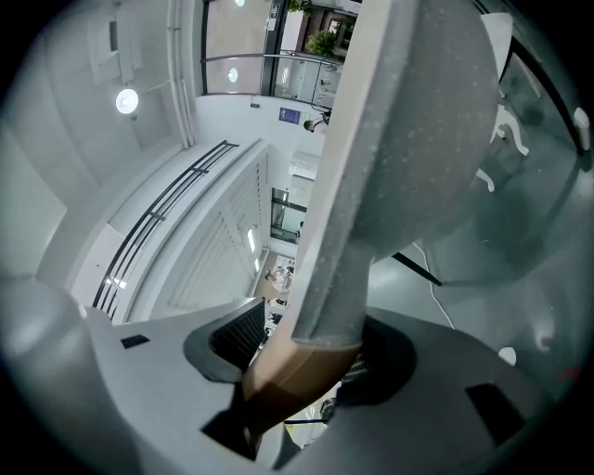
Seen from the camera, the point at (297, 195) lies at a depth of 344 cm.
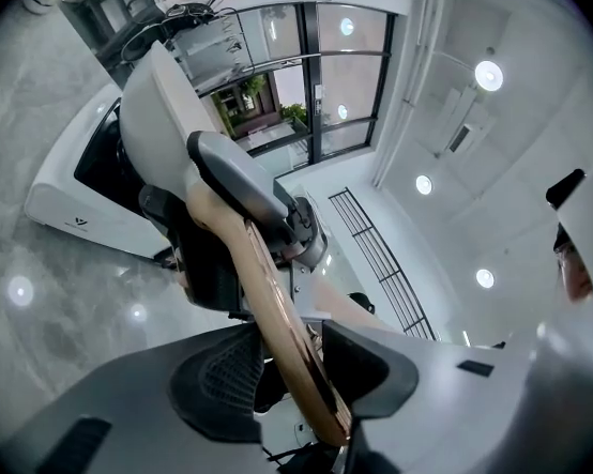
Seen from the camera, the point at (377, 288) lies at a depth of 362 cm.
